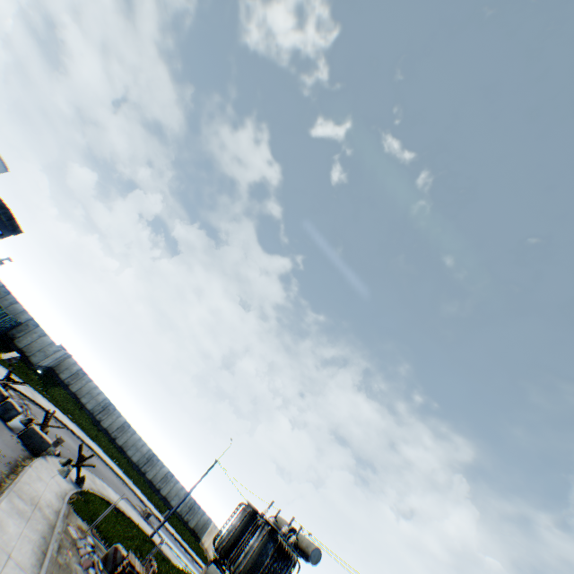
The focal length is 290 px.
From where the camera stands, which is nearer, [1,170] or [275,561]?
[275,561]

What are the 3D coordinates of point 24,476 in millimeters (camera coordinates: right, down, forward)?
(-12975, 9382, 14195)

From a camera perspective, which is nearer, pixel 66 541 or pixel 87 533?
pixel 66 541

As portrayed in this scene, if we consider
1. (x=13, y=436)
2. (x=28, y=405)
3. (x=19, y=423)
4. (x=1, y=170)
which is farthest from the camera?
(x=1, y=170)

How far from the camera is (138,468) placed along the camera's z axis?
4575 cm

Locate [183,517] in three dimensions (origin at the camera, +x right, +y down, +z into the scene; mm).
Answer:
(-17043, 37849, 47219)

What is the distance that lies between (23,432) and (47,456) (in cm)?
228

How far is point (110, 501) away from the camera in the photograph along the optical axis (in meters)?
23.2

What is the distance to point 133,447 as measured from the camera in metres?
46.1

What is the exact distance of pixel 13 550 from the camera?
32.4 feet

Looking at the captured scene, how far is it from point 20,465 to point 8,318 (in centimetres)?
2156

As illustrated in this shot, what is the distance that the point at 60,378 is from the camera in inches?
1718

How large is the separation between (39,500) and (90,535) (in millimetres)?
4018

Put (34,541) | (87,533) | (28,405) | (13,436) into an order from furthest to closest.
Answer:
(28,405) → (13,436) → (87,533) → (34,541)

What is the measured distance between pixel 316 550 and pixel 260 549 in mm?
3255

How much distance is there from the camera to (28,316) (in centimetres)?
3409

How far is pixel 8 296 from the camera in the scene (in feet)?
110

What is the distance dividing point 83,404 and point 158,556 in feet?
99.4

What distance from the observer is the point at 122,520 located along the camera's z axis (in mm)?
20688

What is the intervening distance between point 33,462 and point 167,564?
1371 centimetres

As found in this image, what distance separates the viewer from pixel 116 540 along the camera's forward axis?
17219 mm

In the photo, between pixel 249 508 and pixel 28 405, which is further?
pixel 28 405

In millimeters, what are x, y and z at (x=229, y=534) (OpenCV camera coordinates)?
(-3250, 13933, 16125)
